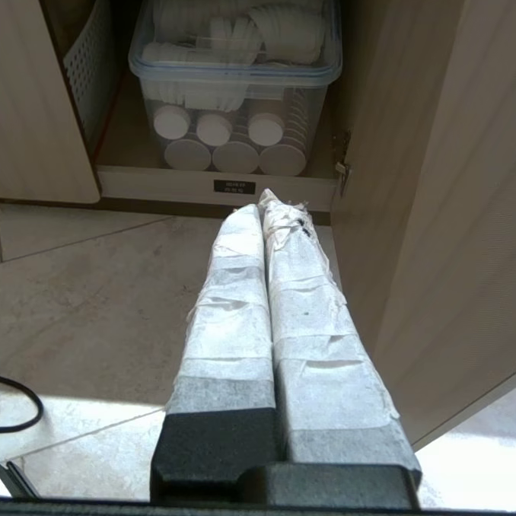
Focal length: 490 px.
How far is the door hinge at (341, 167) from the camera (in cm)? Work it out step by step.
Real size ≈ 10.1 cm
Endpoints: (341, 132), (342, 196)
Apparent size = √((342 − 341)² + (196 − 132)²) = 64 px
Distance from the camera = focal length × real size / apparent size = 490 × 10.1 / 64 = 77.3 cm
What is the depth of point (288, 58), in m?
0.800
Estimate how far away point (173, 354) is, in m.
0.769
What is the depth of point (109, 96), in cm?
96.1
